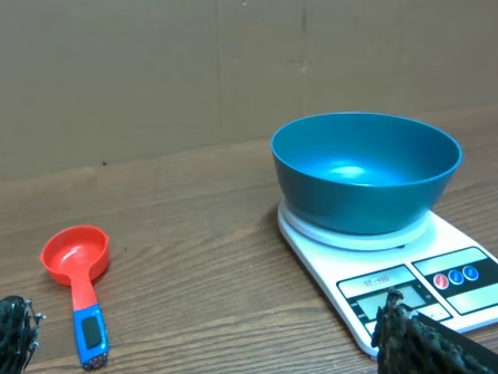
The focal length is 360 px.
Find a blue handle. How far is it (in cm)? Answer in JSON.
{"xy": [91, 332], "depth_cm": 28.4}
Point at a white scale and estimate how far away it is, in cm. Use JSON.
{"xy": [425, 260], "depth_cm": 31.1}
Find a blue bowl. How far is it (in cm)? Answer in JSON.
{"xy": [366, 164], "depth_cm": 41.1}
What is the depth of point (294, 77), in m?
0.61
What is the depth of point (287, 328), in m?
0.29
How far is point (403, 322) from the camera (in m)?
0.09
